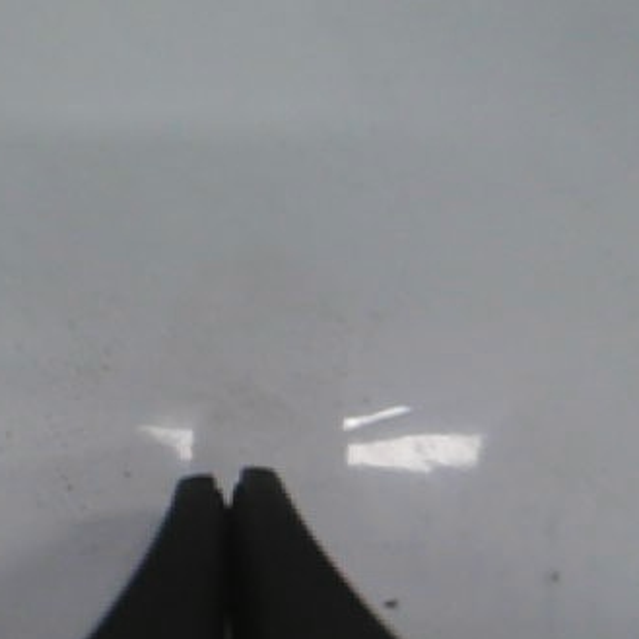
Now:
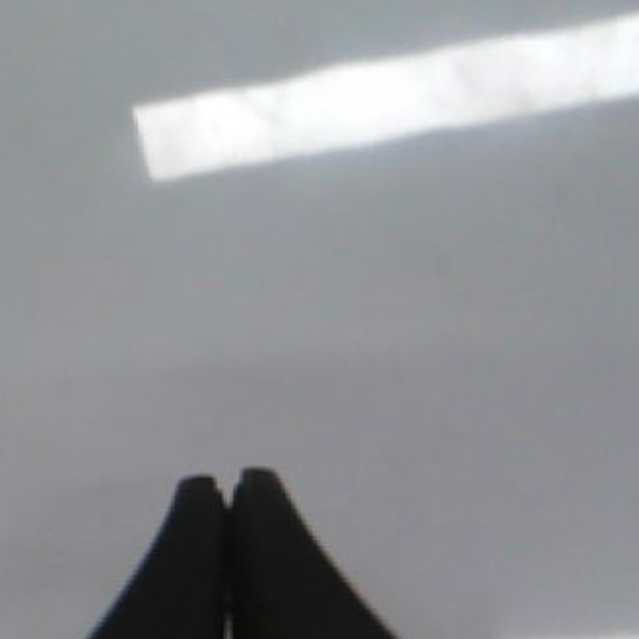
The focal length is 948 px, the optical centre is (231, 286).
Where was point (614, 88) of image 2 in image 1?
out of view
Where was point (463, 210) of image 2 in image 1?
out of view
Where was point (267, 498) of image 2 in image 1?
on the gripper
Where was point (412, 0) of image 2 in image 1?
out of view
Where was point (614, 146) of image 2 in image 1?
out of view
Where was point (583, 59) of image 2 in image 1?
out of view
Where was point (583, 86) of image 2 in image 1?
out of view
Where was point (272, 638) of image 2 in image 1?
on the gripper
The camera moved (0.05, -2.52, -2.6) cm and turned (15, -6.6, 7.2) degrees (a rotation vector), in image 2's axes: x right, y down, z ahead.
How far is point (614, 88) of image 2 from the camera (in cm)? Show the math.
Match in image 1: out of view, so can't triangulate
Depth by eye ≈ 19.8 cm
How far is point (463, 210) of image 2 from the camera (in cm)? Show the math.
Match in image 1: out of view, so can't triangulate
Depth by eye ≈ 19.3 cm
